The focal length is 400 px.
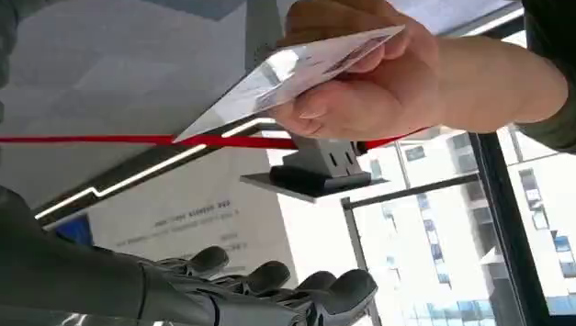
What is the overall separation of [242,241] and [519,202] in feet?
7.404

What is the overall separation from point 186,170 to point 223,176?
47.1cm

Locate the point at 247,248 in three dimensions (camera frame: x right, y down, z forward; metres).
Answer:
(-0.368, 0.774, 3.557)

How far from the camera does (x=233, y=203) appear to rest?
143.16 inches

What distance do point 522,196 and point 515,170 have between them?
0.197m

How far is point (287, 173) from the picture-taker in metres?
1.299

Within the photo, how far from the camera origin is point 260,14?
145.0 cm

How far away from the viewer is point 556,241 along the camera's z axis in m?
2.891

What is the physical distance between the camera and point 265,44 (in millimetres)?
1435

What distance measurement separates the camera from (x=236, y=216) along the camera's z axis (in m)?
3.622

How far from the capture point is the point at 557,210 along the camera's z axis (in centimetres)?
290.0

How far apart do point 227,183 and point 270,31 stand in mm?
2396

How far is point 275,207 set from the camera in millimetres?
3417

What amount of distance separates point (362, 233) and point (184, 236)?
5.907ft

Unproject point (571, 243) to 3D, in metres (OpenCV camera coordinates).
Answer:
(1.996, 0.571, 2.842)

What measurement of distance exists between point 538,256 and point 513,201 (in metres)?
0.432

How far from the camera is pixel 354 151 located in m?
1.426

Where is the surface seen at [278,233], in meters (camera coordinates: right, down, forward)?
(-0.081, 0.608, 3.392)
